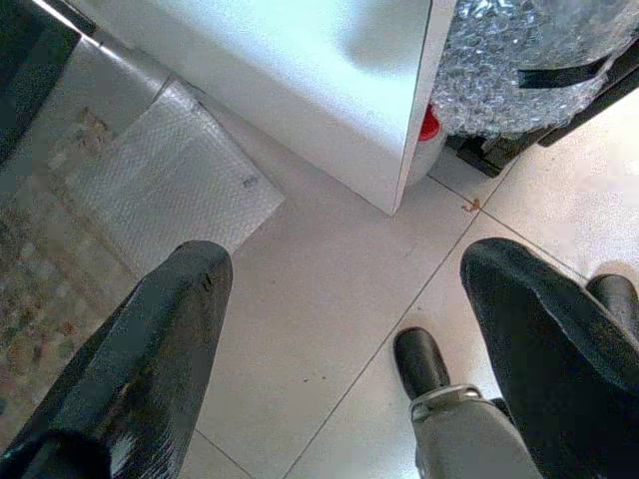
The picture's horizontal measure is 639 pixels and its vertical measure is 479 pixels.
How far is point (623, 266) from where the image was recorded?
0.593 metres

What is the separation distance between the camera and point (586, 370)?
61 mm

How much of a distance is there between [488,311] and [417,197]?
0.573 meters

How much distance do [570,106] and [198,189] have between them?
0.600 m

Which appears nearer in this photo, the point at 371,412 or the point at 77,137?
the point at 371,412

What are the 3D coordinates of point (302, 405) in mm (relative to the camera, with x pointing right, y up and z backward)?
(-34, -278, -657)

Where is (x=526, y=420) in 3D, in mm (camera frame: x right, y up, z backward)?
(39, -36, -77)

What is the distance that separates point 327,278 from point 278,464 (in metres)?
0.315

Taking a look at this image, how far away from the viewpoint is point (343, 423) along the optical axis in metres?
0.644

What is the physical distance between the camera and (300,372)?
661 mm

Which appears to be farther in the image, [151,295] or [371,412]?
[371,412]

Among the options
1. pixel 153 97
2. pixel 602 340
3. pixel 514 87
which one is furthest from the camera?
pixel 153 97

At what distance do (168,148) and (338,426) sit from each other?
0.554 meters

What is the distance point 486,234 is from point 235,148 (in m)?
0.436

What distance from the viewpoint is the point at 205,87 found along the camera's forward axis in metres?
0.638

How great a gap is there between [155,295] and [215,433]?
2.315 ft

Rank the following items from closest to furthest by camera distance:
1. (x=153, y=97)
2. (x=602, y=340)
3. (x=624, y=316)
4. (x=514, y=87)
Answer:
(x=602, y=340), (x=514, y=87), (x=624, y=316), (x=153, y=97)

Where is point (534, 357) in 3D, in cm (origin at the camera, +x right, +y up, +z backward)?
(3.9, -2.3, -7.4)

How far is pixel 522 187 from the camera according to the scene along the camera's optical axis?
2.050 ft

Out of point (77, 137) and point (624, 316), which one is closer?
point (624, 316)

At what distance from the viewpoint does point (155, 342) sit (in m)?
0.061

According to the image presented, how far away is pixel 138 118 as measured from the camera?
28.98 inches

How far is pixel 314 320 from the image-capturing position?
663 millimetres
